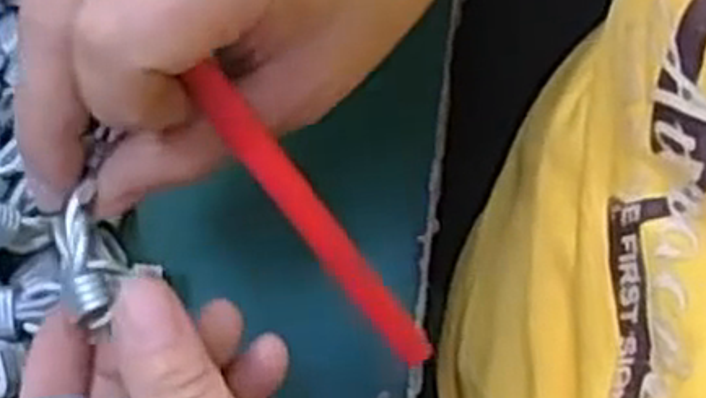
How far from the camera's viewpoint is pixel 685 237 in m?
0.254

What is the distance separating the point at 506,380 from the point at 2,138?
0.161m

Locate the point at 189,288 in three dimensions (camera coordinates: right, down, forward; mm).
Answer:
(-50, 27, 356)

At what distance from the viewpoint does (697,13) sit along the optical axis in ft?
0.830

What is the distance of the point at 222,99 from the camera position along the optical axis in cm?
26.5

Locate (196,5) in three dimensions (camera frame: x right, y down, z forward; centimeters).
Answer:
(-3.1, -3.9, 23.4)

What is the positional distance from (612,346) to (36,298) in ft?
0.509

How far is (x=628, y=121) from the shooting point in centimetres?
27.3

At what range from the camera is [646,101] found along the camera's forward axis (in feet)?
0.875

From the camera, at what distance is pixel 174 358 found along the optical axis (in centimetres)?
26.0

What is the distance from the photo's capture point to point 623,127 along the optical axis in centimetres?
27.5

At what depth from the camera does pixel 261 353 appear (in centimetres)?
28.9

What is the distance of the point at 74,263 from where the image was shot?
271 millimetres

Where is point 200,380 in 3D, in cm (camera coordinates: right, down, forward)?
(-3.4, 4.1, 26.0)

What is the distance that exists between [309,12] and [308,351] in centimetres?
13.3
